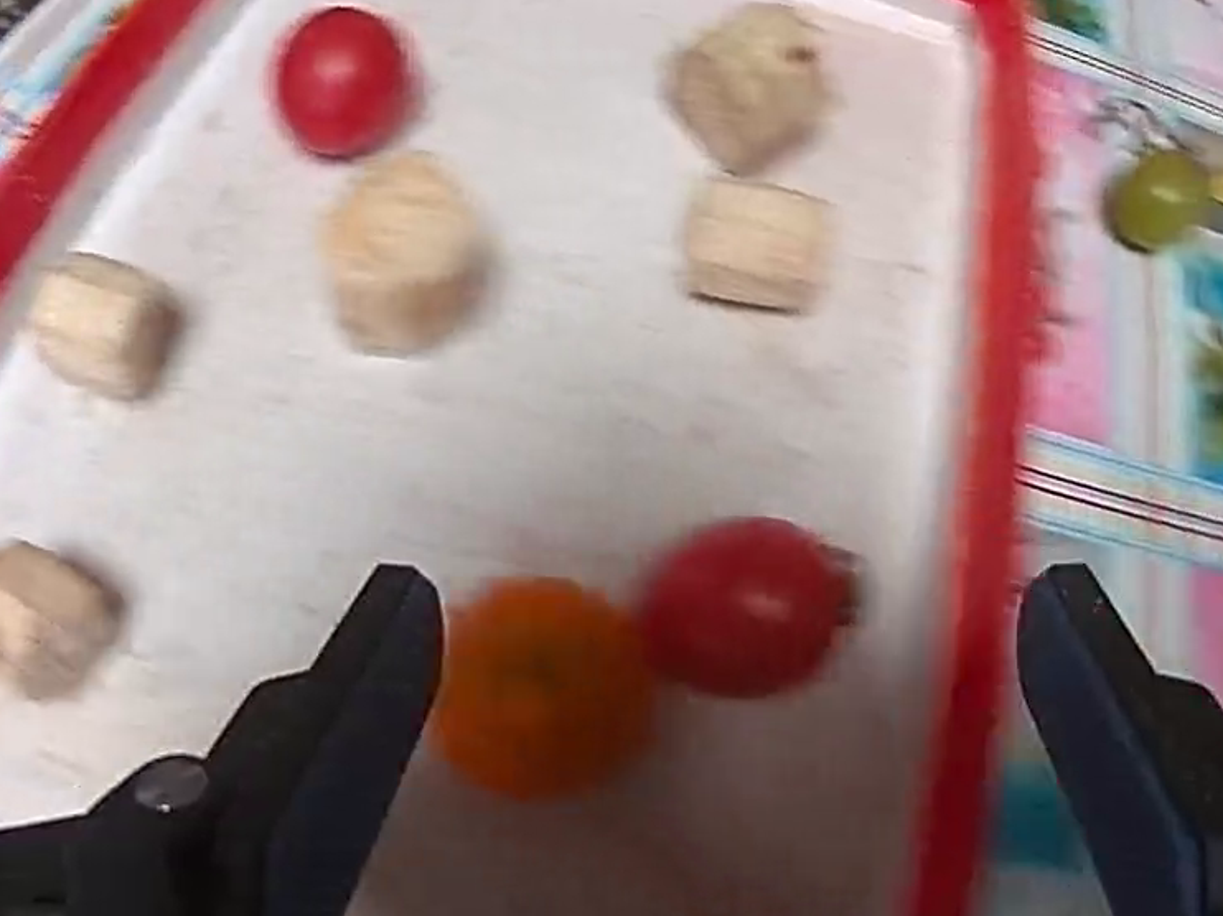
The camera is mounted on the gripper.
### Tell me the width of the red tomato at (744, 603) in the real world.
roughly 3.4 cm

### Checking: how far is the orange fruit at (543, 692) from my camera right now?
It's 13.2 cm away.

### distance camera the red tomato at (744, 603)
I'd say 14.9 cm.

